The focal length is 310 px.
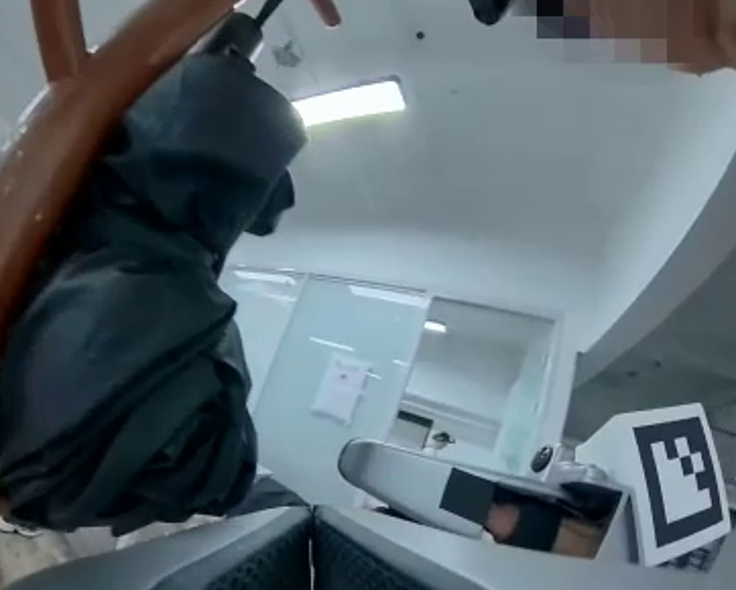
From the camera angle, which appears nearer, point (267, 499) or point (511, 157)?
point (267, 499)

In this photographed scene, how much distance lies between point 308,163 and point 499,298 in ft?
8.437

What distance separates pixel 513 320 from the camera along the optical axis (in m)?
2.464

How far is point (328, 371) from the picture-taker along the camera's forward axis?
2542 mm

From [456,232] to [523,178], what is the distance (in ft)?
2.887

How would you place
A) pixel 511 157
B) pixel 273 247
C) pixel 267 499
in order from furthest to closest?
pixel 273 247 → pixel 511 157 → pixel 267 499

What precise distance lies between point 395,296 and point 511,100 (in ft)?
6.428

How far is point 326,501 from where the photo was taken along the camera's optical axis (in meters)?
1.994

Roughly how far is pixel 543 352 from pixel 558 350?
17.8 cm

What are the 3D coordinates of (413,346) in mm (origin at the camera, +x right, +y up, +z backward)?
(376, -411, -2478)

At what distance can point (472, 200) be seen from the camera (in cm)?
308.8

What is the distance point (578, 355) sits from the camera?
6.965 ft

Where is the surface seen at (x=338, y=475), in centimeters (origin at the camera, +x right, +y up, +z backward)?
(-19.1, -136.9, -207.9)

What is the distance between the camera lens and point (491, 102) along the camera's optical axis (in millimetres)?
2489

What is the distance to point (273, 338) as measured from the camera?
2858 millimetres

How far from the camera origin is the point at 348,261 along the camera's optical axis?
10.199 feet

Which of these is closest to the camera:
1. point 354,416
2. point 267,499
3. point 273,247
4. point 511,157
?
point 267,499

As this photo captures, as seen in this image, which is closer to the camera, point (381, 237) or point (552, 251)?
point (552, 251)

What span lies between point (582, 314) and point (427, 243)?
1457 millimetres

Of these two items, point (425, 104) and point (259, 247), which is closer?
point (425, 104)

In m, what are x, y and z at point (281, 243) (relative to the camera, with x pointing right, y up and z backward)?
(-0.986, 0.624, -3.504)

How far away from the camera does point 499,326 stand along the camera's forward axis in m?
2.581

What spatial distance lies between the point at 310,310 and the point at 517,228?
206.5 centimetres
